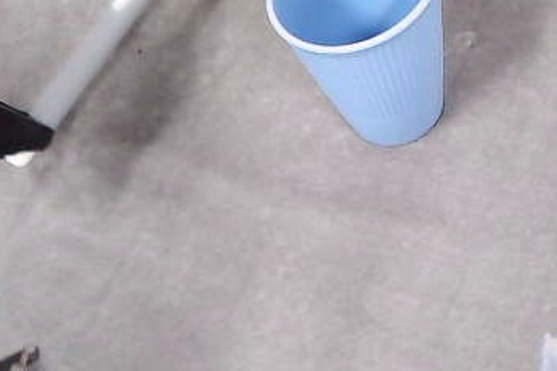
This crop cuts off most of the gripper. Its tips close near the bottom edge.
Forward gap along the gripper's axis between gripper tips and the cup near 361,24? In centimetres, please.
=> The along-axis distance from the fingertips to the cup near 361,24 works out to 30.5 centimetres.
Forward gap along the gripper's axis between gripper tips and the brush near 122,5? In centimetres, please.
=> The along-axis distance from the fingertips to the brush near 122,5 works out to 42.3 centimetres.
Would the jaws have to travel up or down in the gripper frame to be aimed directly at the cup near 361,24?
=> In the end effector's frame, the vertical direction toward the cup near 361,24 is up.
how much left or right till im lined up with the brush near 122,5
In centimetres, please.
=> The sideways correction needed to align the end effector with the brush near 122,5 is 12.6 centimetres left.
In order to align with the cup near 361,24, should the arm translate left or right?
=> The cup near 361,24 is positioned to the gripper's right.
